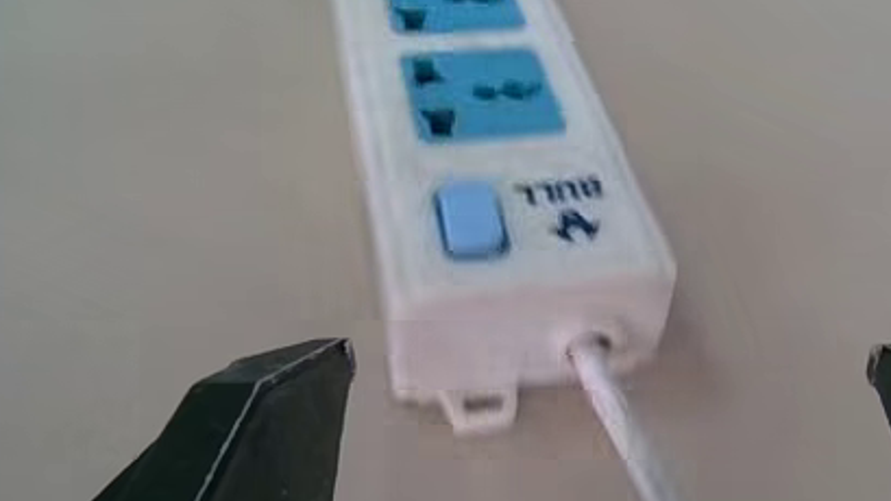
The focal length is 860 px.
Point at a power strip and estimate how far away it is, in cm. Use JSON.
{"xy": [521, 247], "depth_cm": 16.6}
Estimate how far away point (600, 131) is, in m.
0.193
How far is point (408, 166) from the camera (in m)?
0.179
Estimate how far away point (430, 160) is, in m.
0.181
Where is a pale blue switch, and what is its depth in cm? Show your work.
Position in the image: (467, 203)
Opposite edges: (438, 220), (502, 220)
Span in the image = 502 - 438 = 64 px
Physical span ~ 1.2 cm
Depth = focal length * physical span / span in the image = 860 * 1.2 / 64 = 16.1 cm
